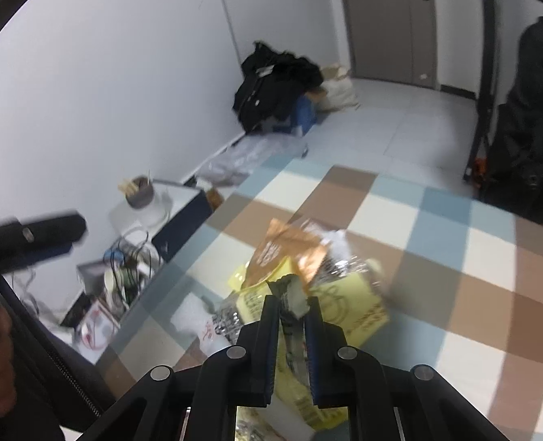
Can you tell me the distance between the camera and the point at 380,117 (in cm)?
132.8

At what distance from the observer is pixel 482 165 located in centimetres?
73.5

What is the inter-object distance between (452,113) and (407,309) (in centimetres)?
175.1

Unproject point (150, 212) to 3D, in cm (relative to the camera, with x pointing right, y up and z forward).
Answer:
(-41.1, 3.2, 78.0)

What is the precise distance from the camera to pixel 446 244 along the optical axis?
20.0 centimetres

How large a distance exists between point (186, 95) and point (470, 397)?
120.6 centimetres

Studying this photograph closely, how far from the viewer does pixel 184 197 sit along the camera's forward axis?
0.86 m

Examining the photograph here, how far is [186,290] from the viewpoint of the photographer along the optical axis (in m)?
0.24

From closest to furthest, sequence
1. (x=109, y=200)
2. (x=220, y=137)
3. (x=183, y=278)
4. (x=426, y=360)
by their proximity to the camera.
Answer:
(x=426, y=360) → (x=183, y=278) → (x=109, y=200) → (x=220, y=137)

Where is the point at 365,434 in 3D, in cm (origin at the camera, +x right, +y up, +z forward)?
(2.0, -4.9, 3.8)

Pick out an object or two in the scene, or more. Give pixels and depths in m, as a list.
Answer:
- table [467, 261]: 0.179 m
- yellow bag [350, 303]: 0.162 m
- orange wrapper [286, 248]: 0.204 m
- crumpled grey-white scrap [292, 290]: 0.125 m

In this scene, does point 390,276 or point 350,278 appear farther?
point 390,276

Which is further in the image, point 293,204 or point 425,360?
point 293,204

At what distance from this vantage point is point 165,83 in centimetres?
85.4

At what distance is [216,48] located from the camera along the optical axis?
97.1 centimetres

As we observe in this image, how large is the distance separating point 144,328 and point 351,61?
2.52 meters

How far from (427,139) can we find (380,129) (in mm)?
269

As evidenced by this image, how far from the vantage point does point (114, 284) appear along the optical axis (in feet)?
2.04
